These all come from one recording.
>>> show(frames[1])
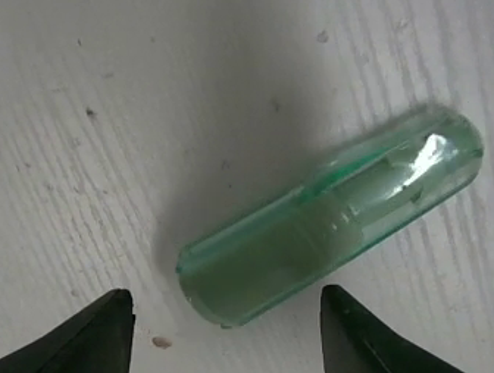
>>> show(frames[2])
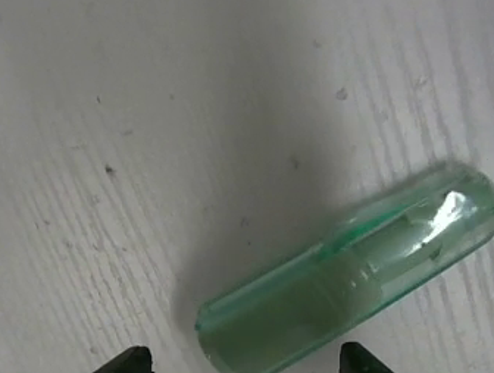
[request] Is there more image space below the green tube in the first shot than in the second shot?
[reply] Yes.
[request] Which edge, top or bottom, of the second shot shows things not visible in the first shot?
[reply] Top.
